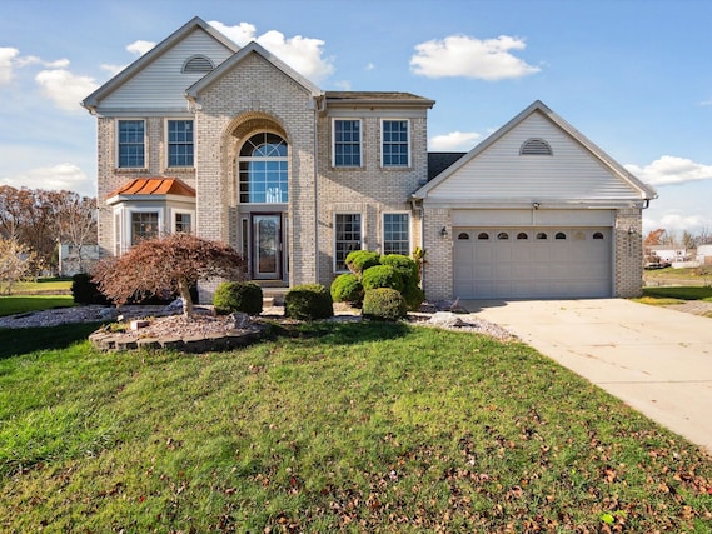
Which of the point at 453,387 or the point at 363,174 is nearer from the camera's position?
the point at 453,387

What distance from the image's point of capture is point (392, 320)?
9.34 m

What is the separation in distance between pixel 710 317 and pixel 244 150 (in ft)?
46.7

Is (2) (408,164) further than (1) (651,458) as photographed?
Yes

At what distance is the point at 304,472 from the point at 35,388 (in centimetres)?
410

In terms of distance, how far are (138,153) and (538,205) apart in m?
13.6

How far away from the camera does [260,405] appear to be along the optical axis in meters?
5.00

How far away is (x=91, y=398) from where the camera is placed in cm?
529

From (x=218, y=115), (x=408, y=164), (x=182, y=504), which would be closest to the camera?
(x=182, y=504)

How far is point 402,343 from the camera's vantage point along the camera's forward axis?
290 inches

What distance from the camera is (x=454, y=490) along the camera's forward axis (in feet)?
11.5

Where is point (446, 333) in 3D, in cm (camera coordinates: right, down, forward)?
(170, 125, 819)

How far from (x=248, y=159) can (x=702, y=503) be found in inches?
555

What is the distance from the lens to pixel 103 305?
12.1 metres

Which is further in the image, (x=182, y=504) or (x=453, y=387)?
(x=453, y=387)

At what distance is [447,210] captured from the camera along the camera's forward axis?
47.0 feet

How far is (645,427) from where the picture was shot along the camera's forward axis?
173 inches

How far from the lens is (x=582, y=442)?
412cm

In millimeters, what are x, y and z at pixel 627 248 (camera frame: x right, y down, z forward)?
(9164, -633, 14599)

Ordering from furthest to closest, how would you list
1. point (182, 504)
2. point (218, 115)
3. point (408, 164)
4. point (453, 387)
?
point (408, 164) → point (218, 115) → point (453, 387) → point (182, 504)

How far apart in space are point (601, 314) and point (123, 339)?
11109 millimetres

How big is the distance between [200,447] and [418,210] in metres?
11.6

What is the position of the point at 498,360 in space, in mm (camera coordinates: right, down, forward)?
(2158, 1418, 6560)
